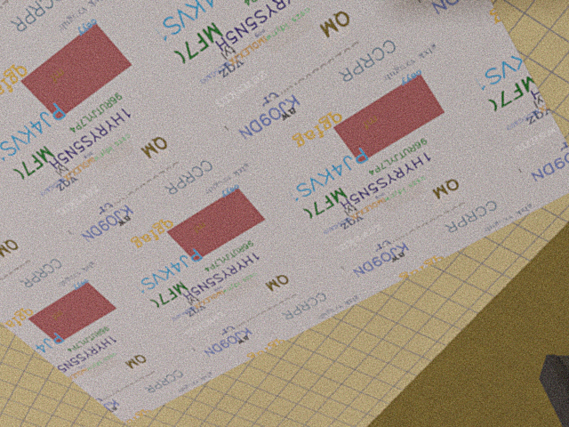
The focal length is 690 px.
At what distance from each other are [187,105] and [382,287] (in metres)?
0.102

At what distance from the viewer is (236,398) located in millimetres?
294

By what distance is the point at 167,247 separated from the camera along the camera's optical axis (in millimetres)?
249

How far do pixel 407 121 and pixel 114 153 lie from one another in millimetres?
97

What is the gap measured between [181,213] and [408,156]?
0.263ft

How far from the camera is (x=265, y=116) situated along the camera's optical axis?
0.222 meters

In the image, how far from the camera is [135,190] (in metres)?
0.236

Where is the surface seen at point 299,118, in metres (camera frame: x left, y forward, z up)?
(-0.005, 0.223, 0.030)

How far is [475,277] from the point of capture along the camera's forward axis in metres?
0.261

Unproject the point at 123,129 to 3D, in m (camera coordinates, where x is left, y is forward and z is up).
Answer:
(0.052, 0.223, 0.027)

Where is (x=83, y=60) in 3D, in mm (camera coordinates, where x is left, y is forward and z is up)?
(62, 210, 47)

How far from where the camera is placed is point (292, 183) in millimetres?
236

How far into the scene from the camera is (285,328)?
0.272 metres

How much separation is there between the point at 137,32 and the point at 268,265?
9.6 centimetres

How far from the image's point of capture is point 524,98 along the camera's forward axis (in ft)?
0.726

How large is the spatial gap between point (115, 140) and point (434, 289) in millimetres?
130

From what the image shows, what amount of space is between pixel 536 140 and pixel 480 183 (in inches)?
0.89

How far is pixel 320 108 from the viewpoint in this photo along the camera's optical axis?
0.221m
